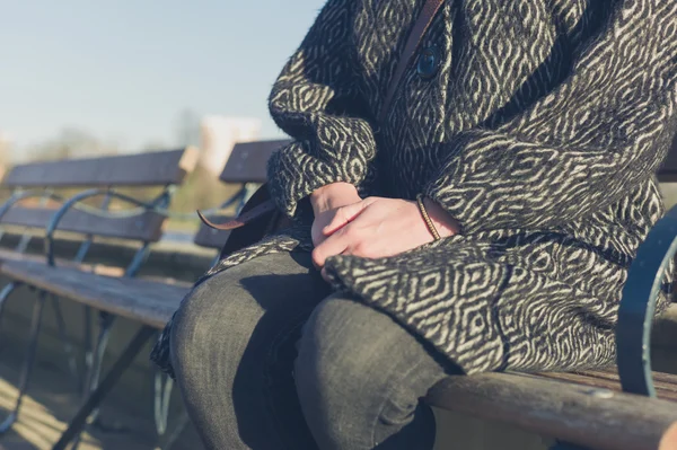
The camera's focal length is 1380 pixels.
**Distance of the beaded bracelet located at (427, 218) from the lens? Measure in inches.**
Somewhere near 75.5 inches.

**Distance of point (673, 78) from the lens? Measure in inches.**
Somewhere near 75.1 inches.

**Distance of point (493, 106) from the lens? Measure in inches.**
Somewhere near 78.1 inches.

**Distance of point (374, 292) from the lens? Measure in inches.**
Somewhere near 70.2 inches.

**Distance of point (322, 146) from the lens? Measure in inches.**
Somewhere near 83.2 inches.

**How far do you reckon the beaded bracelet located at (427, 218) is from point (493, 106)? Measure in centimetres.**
About 20.0 centimetres apart.

